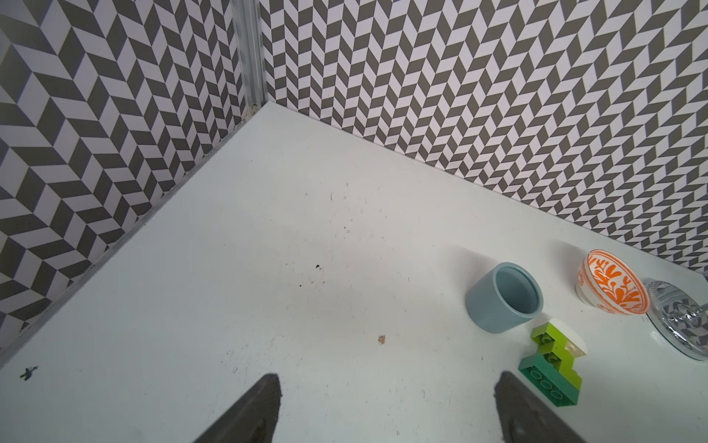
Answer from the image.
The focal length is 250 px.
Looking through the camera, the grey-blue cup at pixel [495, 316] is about 33.1 centimetres away.
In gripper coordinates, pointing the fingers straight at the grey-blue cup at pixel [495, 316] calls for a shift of 15.9 centimetres right and 14.8 centimetres down.
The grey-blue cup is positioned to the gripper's right.
